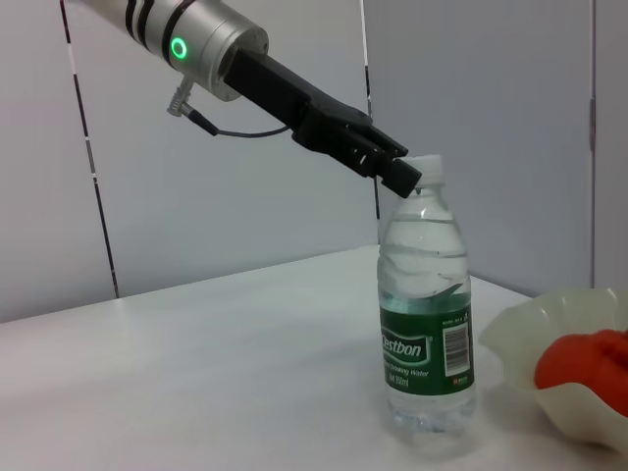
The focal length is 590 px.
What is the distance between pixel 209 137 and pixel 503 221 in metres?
0.414

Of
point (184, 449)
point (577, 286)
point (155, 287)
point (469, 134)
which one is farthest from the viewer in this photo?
point (155, 287)

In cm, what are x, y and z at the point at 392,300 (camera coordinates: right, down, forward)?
(4.5, 4.0, 37.6)

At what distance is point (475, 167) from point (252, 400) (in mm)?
385

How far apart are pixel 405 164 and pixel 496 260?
14.79 inches

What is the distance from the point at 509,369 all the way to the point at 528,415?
1.85 inches

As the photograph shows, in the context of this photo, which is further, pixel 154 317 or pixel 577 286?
pixel 154 317

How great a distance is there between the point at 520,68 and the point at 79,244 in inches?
23.27

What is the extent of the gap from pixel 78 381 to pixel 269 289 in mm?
280

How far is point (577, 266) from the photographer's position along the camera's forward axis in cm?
59.3

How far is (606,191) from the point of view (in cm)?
54.4

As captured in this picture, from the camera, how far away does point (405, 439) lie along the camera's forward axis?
41.5cm

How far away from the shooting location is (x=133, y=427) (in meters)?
0.469

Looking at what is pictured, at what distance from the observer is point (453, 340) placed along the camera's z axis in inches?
14.55

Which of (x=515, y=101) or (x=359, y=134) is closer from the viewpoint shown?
(x=359, y=134)

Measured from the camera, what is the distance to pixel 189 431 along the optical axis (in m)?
0.454

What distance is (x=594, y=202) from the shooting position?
55.9cm

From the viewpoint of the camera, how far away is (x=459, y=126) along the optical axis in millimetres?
713

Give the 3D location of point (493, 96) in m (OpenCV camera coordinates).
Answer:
(0.188, -0.153, 0.651)

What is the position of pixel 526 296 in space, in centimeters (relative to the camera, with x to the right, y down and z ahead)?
(22.8, 6.6, 66.2)

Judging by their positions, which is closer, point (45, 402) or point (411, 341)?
point (411, 341)

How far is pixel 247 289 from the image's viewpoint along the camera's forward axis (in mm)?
792

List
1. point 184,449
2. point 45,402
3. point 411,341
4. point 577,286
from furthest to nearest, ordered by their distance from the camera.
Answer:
1. point 577,286
2. point 45,402
3. point 184,449
4. point 411,341
